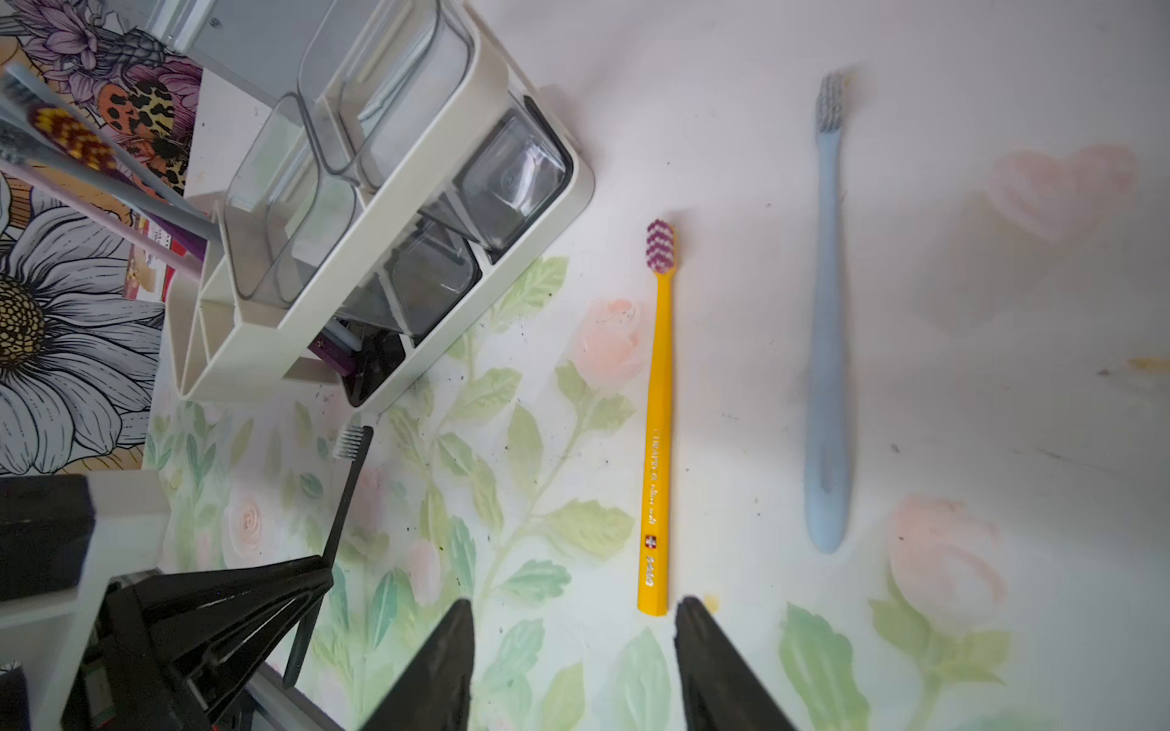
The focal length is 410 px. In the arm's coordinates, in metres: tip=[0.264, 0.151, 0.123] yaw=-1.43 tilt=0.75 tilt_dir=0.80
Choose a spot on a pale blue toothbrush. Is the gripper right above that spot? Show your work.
Pale blue toothbrush: pixel (826, 435)
Spot straight below the gripper: (697, 520)
Offset right in the picture ≈ 0.055 m
Offset up in the picture ≈ 0.039 m
Picture right, in the arm's axes = (cos(yaw), sin(yaw)) = (cos(-1.43), sin(-1.43)) = (0.140, -0.990)
Picture up, in the arm's axes = (-sin(yaw), cos(yaw)) = (0.990, 0.140)
Move = offset right * picture right + offset up * picture up = 0.055 * (0.140, -0.990) + 0.039 * (0.990, 0.140) = (0.046, -0.049) m
New position = tip + move = (0.264, 0.151) + (0.046, -0.049) = (0.310, 0.102) m
Length of the move = sqrt(0.046^2 + (-0.049)^2) = 0.067 m
Lined up (within 0.02 m)? 0.067 >= 0.02, so no
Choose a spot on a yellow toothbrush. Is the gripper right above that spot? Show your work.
Yellow toothbrush: pixel (660, 234)
Spot straight below the gripper: (697, 520)
Offset right in the picture ≈ -0.010 m
Offset up in the picture ≈ 0.128 m
Picture right, in the arm's axes = (cos(yaw), sin(yaw)) = (cos(-1.43), sin(-1.43)) = (0.140, -0.990)
Picture up, in the arm's axes = (-sin(yaw), cos(yaw)) = (0.990, 0.140)
Move = offset right * picture right + offset up * picture up = -0.010 * (0.140, -0.990) + 0.128 * (0.990, 0.140) = (0.125, 0.028) m
New position = tip + move = (0.264, 0.151) + (0.125, 0.028) = (0.389, 0.179) m
Length of the move = sqrt(0.125^2 + 0.028^2) = 0.128 m
Lined up (within 0.02 m)? 0.128 >= 0.02, so no
